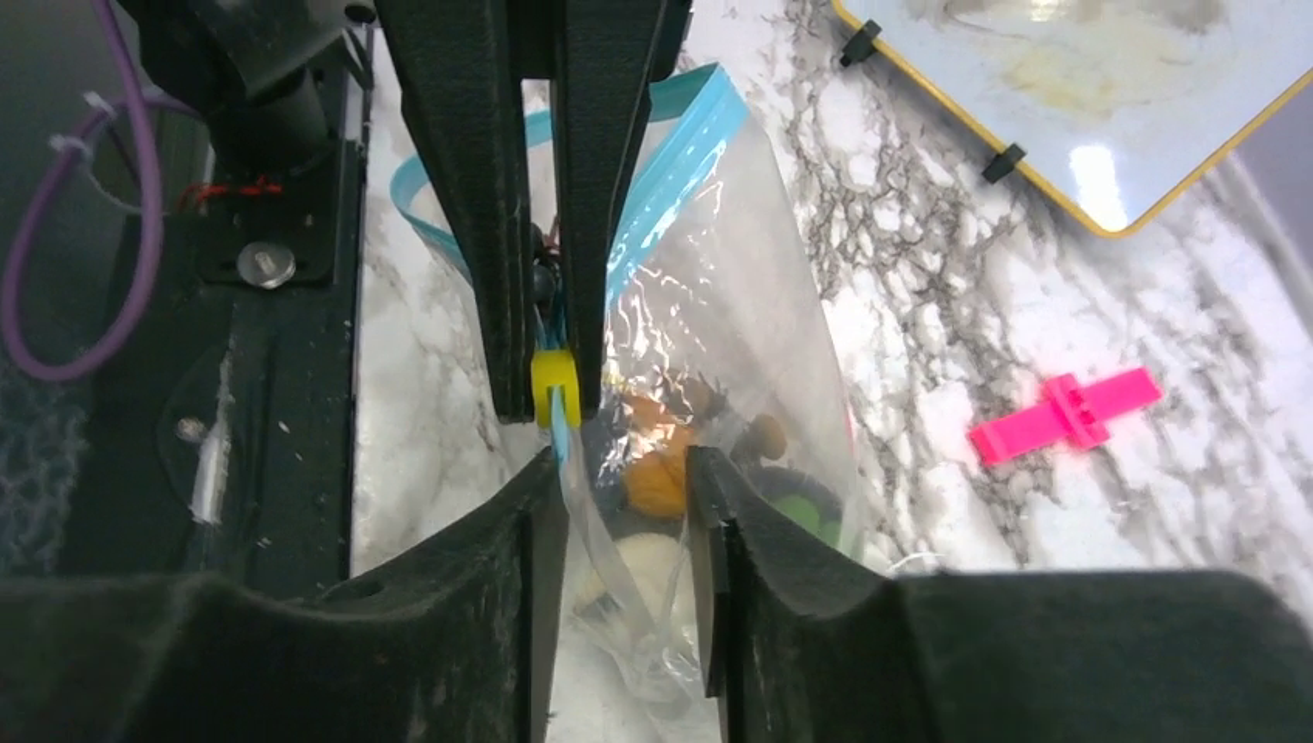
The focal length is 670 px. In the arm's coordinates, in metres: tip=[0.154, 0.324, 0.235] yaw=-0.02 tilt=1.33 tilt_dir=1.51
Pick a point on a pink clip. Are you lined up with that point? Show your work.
Pink clip: at (1073, 410)
Where the gripper would land if lowered vertically: (564, 594)
Gap right in the picture ≈ 0.322 m
Gap up in the picture ≈ 0.117 m
Picture right, in the arm's axes = (cos(yaw), sin(yaw)) = (cos(-0.02), sin(-0.02)) = (1.000, -0.020)
Picture up, in the arm's axes = (-sin(yaw), cos(yaw)) = (0.020, 1.000)
Move = gap right · picture right + gap up · picture up = 0.322 · (1.000, -0.020) + 0.117 · (0.020, 1.000) = (0.324, 0.111) m
New position = tip + move = (0.154, 0.324) + (0.324, 0.111) = (0.478, 0.435) m
Length of the move = √(0.324² + 0.111²) = 0.342 m
Lined up (within 0.02 m)? 0.342 ≥ 0.02, so no
